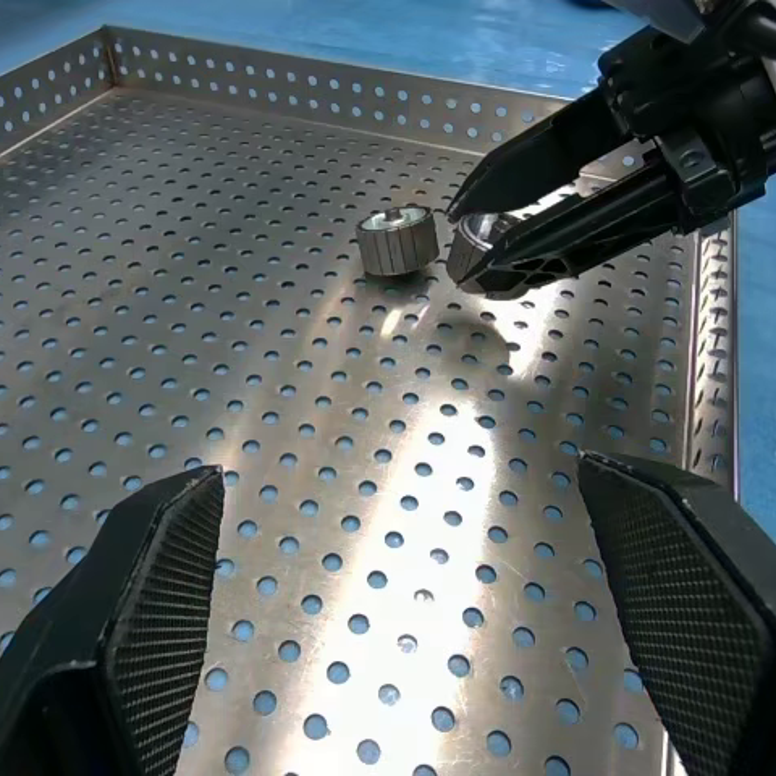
**Question:** Does the width of the metal roller at (x=398, y=235) exceed 0.05 metres?
**Answer:** No

**Question:** Say the depth of the metal roller at (x=398, y=235). Reply in plain English.
**Answer:** I'd say 0.266 metres.

